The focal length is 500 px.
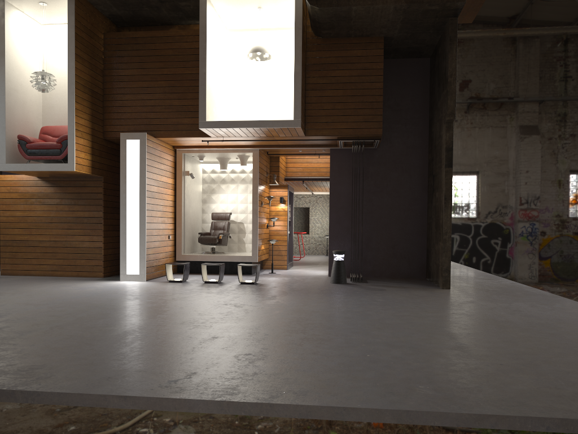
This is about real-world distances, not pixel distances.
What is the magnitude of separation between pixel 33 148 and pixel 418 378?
9.23m

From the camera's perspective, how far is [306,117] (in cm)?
1043

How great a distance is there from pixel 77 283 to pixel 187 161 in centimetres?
416

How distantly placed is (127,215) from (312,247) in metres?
11.8

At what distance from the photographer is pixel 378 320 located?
6320mm

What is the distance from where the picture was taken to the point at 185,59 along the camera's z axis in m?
10.7

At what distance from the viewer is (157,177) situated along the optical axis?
11.0m

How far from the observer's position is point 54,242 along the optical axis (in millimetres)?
11154

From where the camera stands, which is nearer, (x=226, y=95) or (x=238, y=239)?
(x=226, y=95)

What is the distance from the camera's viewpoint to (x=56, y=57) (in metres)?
11.1

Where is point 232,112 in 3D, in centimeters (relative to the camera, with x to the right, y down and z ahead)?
(-128, -294, 1140)

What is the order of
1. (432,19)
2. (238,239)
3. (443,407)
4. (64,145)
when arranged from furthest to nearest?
(238,239), (64,145), (432,19), (443,407)

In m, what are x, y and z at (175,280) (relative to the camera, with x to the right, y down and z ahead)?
(-2.36, 0.79, 10.36)

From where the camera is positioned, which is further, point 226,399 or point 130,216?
point 130,216

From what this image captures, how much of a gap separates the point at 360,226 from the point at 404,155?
6.30 ft

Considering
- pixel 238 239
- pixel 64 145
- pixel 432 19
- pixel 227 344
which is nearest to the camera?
pixel 227 344

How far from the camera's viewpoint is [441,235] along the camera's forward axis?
9827 mm

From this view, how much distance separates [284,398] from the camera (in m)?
3.39

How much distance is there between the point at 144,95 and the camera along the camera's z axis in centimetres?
1082

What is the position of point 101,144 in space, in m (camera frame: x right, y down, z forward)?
(-4.09, -2.12, 10.94)

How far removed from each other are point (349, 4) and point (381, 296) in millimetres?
5173

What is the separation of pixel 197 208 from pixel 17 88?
4.91 meters

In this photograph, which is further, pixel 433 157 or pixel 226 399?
pixel 433 157
